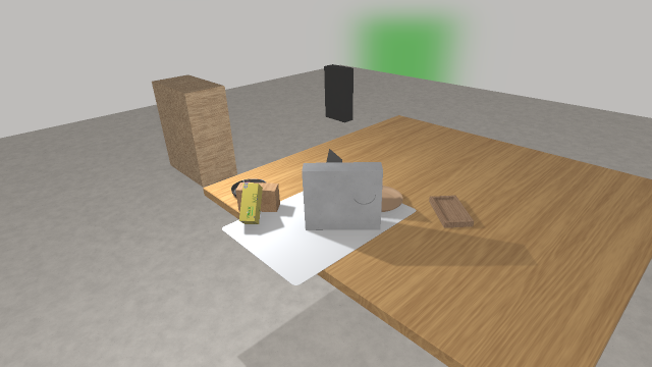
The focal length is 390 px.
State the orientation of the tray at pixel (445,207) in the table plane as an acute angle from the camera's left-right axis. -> roughly 87°
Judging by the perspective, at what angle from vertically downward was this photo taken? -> roughly 63°
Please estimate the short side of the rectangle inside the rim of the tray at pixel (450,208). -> roughly 0.058 m
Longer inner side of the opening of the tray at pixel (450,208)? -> roughly 0.118 m
